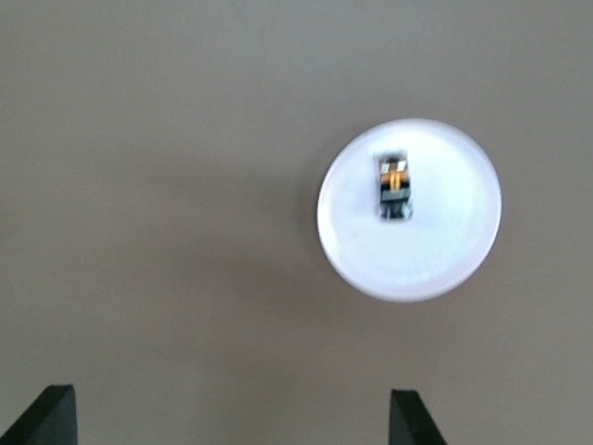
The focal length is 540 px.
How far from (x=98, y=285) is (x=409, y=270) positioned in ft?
1.116

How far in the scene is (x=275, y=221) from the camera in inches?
22.43

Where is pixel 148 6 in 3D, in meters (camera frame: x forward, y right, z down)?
(0.516, -0.146, -0.214)

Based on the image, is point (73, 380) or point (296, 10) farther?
point (73, 380)

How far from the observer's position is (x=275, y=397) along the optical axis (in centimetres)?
61.8

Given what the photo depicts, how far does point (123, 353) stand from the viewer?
0.602m

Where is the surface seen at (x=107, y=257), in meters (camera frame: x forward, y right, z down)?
(0.577, -0.207, 0.038)

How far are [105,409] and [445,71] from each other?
0.531 m

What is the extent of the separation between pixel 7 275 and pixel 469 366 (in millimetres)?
525

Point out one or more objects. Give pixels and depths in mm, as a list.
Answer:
- round white plate (451, 248): 573 mm

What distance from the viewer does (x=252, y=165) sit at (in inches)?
21.85

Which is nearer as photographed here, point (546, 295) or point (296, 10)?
point (296, 10)

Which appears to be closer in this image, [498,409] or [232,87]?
[232,87]

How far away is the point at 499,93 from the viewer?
53.9 centimetres

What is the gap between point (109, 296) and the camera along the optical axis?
0.588 metres

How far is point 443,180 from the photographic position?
1.827ft

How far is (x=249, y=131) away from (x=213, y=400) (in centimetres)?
30.9

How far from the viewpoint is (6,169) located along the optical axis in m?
0.553
